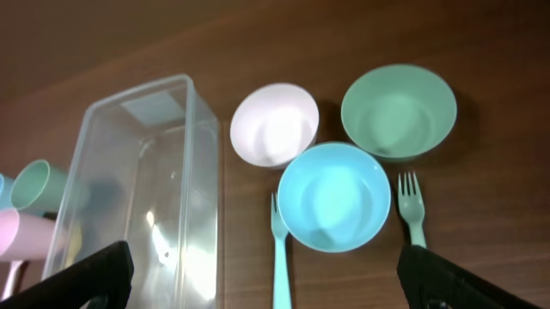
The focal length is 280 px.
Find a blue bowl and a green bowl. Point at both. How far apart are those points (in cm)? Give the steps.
Blue bowl: at (335, 194), depth ~ 34.2 cm
Green bowl: at (400, 101), depth ~ 36.6 cm
Difference in the image plane ~ 14.9 cm
Depth difference = 36.6 - 34.2 = 2.4 cm
Distance = sqrt(difference in the image plane**2 + depth difference**2) = sqrt(14.9**2 + 2.4**2) = 15.1 cm
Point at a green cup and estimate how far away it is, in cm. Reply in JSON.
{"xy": [39, 198], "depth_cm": 39.1}
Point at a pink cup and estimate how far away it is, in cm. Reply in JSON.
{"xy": [26, 228], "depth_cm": 39.0}
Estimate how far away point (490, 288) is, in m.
0.063
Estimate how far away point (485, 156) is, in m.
0.307
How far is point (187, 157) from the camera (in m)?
0.316
